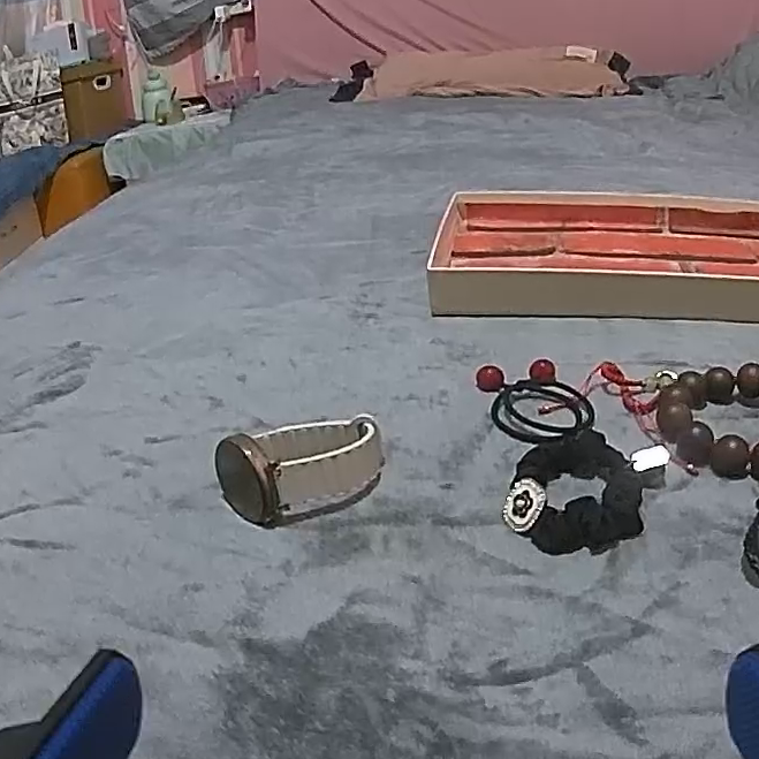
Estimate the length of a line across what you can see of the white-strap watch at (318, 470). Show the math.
Physical span ≈ 8.1 cm
Edge pixels: (219, 485), (385, 461)
Span in the image = √((385 - 219)² + (485 - 461)²) = 168 px
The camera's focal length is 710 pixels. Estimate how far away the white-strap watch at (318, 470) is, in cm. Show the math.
Distance from the camera = focal length × physical span / span in the image = 710 × 8.1 / 168 = 34.2 cm
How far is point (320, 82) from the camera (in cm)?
191.5
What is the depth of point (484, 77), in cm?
169.8
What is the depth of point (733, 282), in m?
0.457
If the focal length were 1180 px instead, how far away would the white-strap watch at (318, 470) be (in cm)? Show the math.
Distance from the camera = focal length × physical span / span in the image = 1180 × 8.1 / 168 = 56.9 cm
